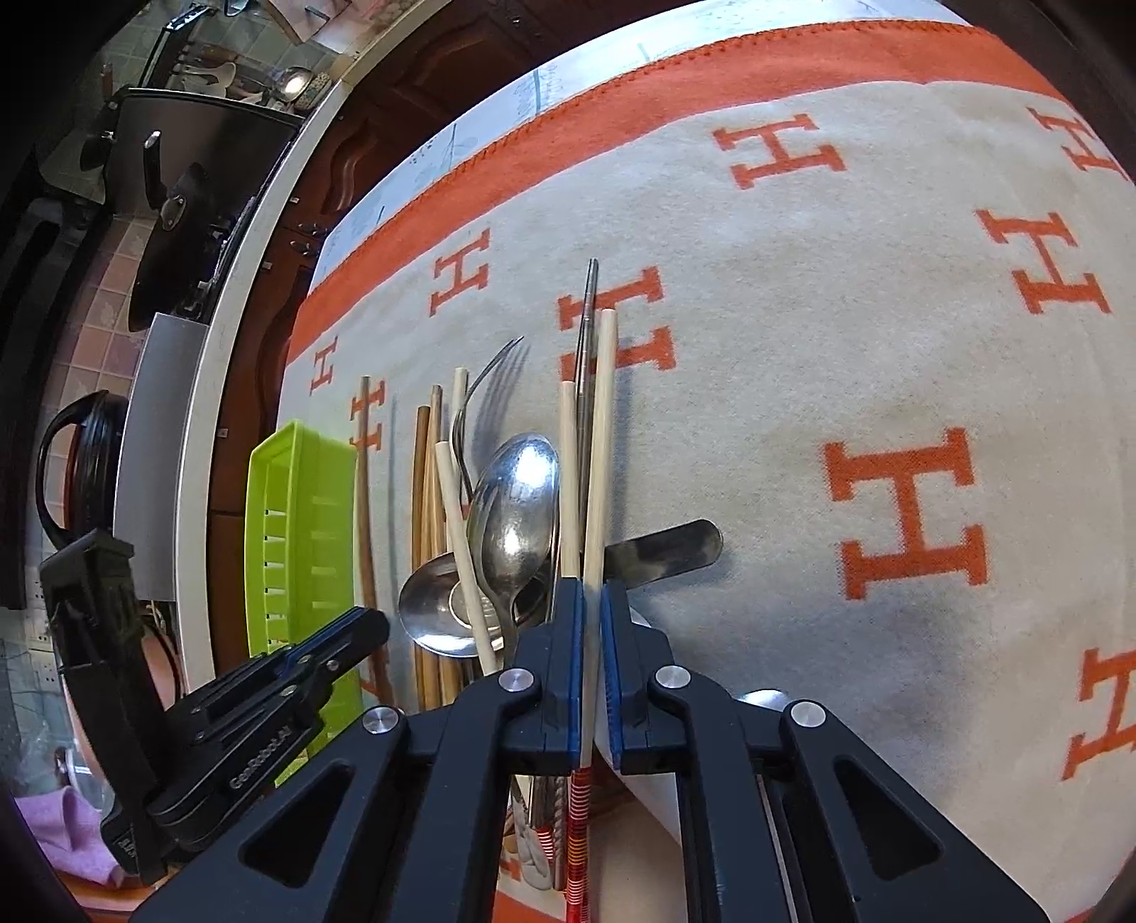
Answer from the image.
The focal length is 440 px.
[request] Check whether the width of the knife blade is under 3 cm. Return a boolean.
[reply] True
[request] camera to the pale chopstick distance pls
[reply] Around 13.8 cm
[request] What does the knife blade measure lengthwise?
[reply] Around 3.7 cm
